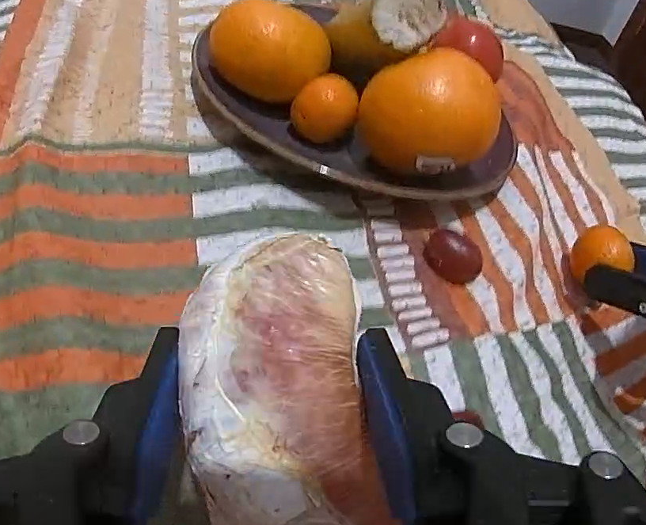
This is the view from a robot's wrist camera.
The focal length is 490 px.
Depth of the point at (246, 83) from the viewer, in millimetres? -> 223
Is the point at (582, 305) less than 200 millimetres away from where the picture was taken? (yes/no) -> No
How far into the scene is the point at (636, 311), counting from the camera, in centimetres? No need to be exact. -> 19
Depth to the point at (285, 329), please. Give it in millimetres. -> 113
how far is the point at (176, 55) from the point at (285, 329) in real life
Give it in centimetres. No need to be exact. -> 22
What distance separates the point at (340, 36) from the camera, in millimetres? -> 224
